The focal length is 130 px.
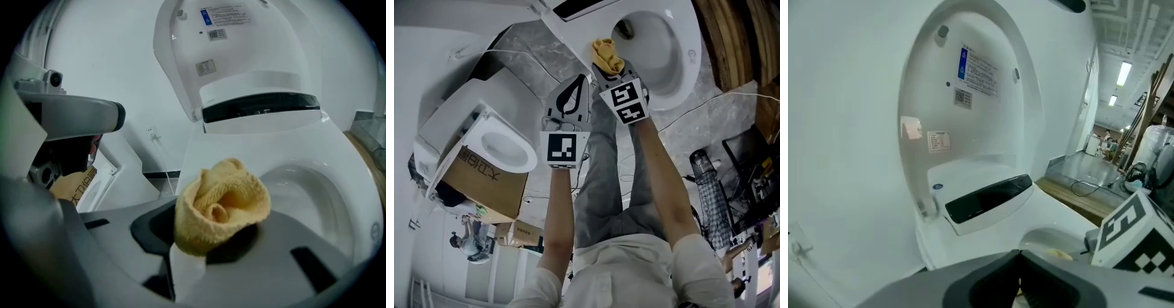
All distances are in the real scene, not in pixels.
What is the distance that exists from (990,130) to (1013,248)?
0.299m

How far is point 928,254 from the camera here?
207 millimetres

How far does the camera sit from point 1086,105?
1985mm

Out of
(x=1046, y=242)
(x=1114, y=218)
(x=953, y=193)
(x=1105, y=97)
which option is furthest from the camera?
(x=1105, y=97)

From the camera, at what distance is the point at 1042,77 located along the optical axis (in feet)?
2.369

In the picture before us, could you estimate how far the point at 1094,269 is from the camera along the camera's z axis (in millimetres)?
38

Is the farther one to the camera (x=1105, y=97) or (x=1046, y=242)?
(x=1105, y=97)

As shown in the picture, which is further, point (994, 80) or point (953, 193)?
point (994, 80)

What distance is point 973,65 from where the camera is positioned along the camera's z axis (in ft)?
1.061

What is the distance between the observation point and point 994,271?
0.063 m

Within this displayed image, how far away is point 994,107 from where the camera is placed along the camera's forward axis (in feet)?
1.247

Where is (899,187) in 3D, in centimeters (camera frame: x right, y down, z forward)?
(-24.3, 8.6, 37.6)

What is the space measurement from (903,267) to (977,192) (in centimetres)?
45.8

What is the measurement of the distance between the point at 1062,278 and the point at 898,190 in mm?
439

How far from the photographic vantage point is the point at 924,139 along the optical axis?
0.255m

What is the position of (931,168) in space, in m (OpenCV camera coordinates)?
(-0.097, 0.026, 0.264)

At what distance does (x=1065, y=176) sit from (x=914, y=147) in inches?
54.15

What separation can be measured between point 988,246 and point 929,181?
16.8 centimetres

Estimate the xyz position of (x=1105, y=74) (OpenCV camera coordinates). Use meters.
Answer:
(2.992, -2.327, 2.431)

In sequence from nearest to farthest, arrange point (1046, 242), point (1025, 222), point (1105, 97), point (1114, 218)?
point (1114, 218) < point (1025, 222) < point (1046, 242) < point (1105, 97)

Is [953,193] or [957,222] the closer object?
[957,222]

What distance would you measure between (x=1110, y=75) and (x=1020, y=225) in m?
4.429

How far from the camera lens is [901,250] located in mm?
380
